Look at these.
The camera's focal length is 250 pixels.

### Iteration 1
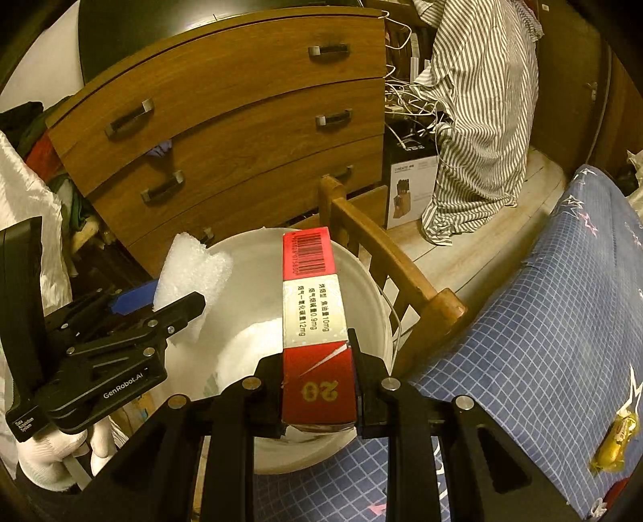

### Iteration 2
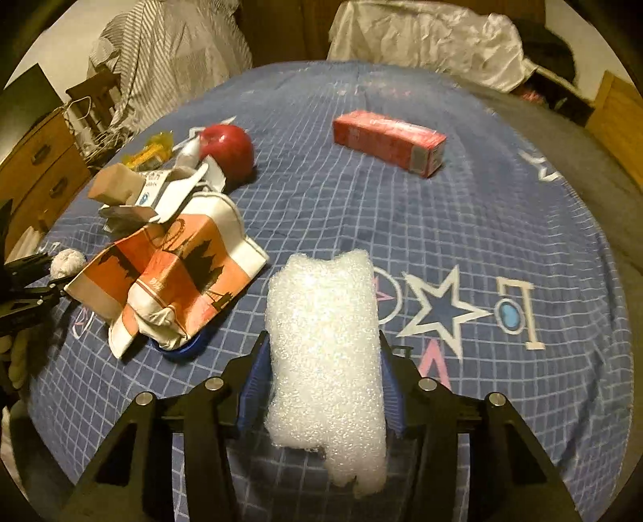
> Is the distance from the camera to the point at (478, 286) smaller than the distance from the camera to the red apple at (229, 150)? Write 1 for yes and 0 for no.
1
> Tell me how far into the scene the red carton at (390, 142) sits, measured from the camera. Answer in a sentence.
Its depth is about 23 centimetres.
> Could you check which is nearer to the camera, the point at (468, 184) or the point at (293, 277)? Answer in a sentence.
I'd say the point at (293, 277).
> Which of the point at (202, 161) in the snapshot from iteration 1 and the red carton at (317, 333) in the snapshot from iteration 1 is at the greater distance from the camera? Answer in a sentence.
I'd go with the point at (202, 161) in the snapshot from iteration 1.
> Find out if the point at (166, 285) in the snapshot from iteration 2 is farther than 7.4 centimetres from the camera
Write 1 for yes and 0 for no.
1
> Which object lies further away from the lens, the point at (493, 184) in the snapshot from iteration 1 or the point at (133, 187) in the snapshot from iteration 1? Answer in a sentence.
It's the point at (493, 184) in the snapshot from iteration 1.
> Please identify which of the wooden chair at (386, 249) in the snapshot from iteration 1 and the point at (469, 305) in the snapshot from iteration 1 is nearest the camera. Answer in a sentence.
It's the wooden chair at (386, 249) in the snapshot from iteration 1.
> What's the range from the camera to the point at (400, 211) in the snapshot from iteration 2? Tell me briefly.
Close to 20 centimetres.
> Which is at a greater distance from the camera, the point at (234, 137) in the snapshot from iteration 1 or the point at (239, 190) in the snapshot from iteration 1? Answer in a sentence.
The point at (239, 190) in the snapshot from iteration 1 lies farther out.
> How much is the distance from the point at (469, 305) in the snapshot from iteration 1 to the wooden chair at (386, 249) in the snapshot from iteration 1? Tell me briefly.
68 centimetres
